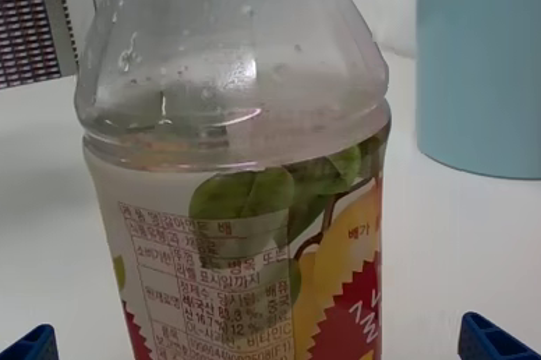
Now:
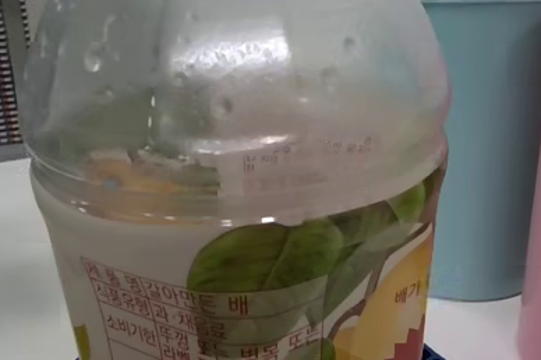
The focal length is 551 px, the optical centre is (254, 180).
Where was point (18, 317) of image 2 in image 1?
[58, 212]
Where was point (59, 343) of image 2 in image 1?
[99, 232]
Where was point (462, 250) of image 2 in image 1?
[531, 120]
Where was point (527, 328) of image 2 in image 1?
out of view
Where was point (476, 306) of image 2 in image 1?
out of view
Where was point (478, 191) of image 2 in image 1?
out of view
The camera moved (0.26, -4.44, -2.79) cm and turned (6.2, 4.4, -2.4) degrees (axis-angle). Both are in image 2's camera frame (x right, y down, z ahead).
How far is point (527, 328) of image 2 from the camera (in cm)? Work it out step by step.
Same point in image 1: out of view, so can't triangulate
Depth ≈ 33.8 cm
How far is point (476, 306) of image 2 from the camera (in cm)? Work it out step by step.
Same point in image 1: out of view, so can't triangulate
Depth ≈ 40.9 cm
